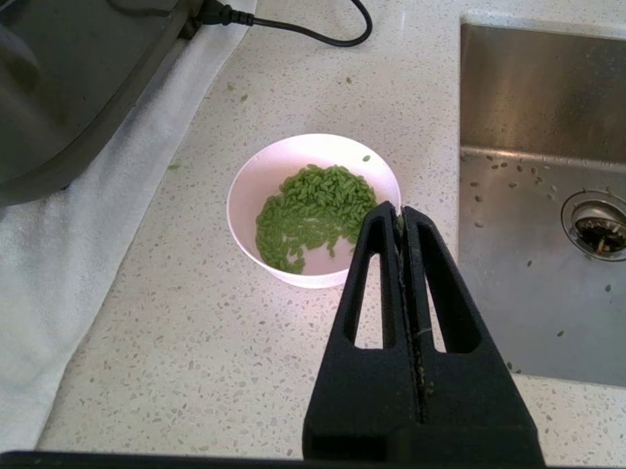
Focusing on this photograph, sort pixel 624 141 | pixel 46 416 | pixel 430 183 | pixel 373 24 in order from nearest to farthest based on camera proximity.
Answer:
pixel 46 416
pixel 430 183
pixel 373 24
pixel 624 141

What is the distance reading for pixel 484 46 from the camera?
48.8 cm

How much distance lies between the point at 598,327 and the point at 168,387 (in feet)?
1.635

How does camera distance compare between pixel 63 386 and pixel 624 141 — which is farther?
pixel 624 141

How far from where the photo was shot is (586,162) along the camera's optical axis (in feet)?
1.981

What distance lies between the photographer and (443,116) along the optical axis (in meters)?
0.402

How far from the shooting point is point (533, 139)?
58.8cm

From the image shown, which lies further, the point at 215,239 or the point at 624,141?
the point at 624,141

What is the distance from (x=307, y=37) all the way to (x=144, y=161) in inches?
8.39

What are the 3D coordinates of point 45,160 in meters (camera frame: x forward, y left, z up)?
(0.291, 0.169, 0.047)

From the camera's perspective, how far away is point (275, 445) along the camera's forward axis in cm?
26.9

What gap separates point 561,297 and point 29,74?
0.575m

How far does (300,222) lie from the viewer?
0.334 m

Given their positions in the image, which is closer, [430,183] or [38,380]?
[38,380]

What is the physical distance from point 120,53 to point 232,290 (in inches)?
7.59

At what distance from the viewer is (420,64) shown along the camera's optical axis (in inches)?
17.17

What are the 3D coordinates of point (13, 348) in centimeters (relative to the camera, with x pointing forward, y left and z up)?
(31.3, 20.2, -7.8)

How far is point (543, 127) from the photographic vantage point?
0.568 metres

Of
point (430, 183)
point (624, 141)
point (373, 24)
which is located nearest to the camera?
point (430, 183)

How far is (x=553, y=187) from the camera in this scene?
60.1cm

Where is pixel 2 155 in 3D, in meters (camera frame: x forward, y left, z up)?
(0.273, 0.182, 0.046)

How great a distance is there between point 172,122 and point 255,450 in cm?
28.8

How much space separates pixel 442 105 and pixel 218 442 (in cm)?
34.2
